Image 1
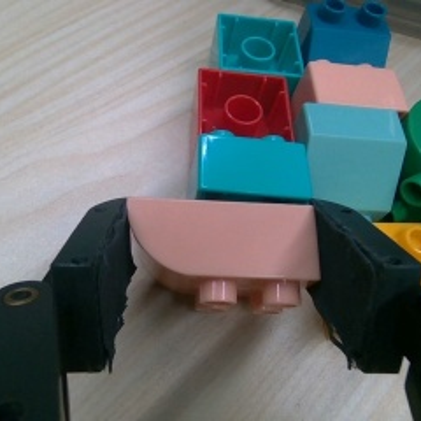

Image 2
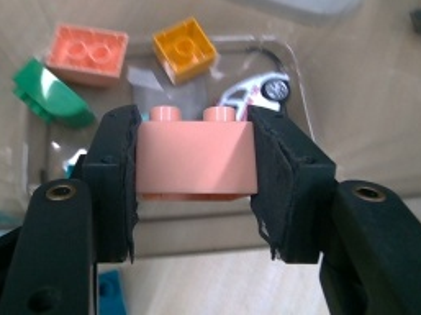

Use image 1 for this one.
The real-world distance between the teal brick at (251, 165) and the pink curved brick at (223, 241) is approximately 2 cm.
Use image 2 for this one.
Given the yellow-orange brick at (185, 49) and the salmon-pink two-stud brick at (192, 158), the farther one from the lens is the yellow-orange brick.
